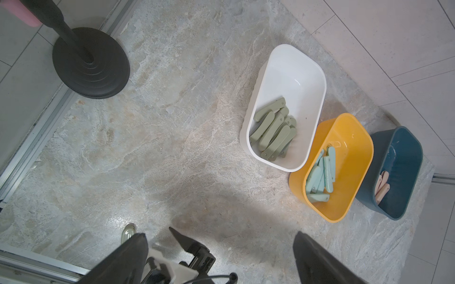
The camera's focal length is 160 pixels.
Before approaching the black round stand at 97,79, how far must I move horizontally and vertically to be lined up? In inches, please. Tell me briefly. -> About 8.5 inches left and 2.5 inches up.
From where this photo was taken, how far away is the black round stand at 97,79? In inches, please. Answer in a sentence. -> That's 10.9 inches.
